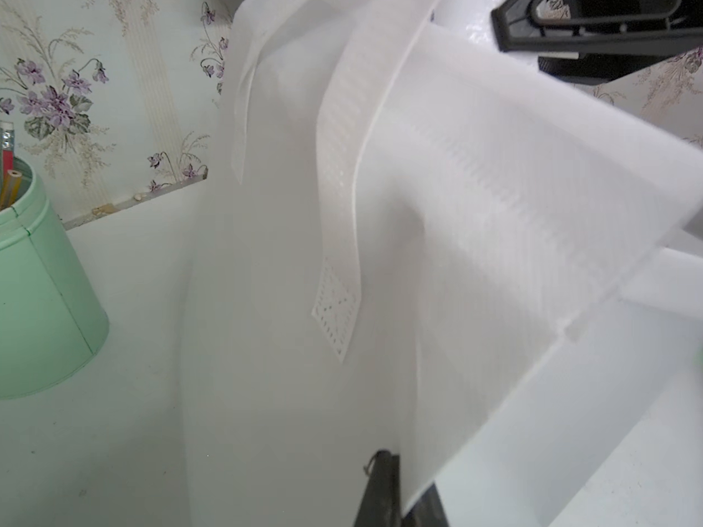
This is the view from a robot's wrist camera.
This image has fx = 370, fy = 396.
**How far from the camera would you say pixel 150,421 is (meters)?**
0.342 m.

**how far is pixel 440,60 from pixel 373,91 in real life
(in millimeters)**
About 19 mm apart.

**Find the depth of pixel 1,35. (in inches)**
It's about 16.5 in away.

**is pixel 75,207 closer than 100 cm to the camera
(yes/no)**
Yes.

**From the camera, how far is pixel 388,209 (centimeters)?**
Somewhere near 9.0 cm.

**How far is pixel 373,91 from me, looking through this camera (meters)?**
Its depth is about 0.096 m.

